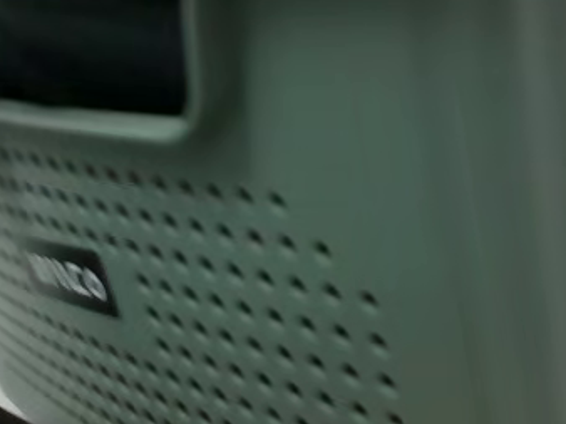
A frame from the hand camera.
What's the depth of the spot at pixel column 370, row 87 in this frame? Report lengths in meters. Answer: 0.256
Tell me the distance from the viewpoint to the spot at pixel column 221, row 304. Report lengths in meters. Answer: 0.333
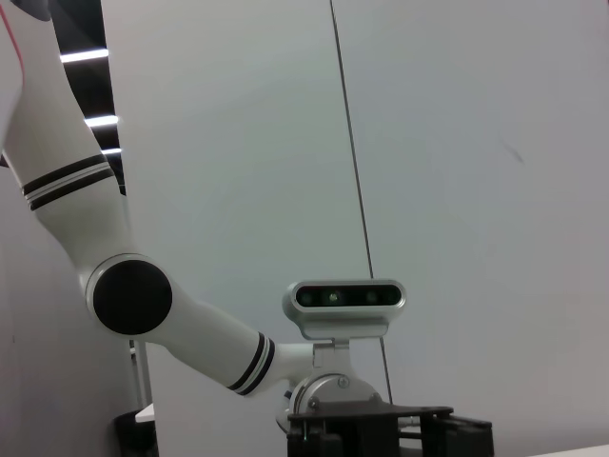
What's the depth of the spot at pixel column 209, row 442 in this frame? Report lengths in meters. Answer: 0.818
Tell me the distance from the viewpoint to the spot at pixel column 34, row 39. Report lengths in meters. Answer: 0.416
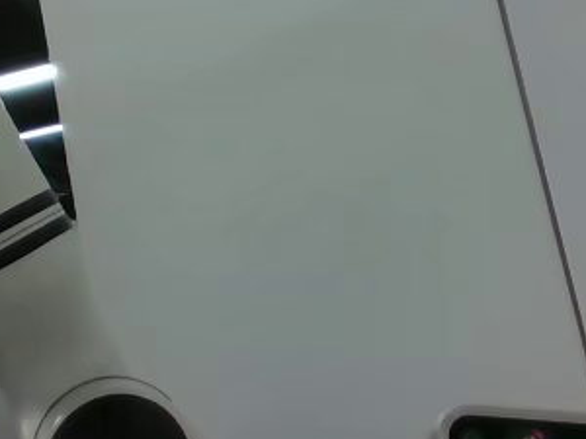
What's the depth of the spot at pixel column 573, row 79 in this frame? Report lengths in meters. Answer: 0.867
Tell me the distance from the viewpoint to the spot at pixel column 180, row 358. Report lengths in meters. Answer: 0.913
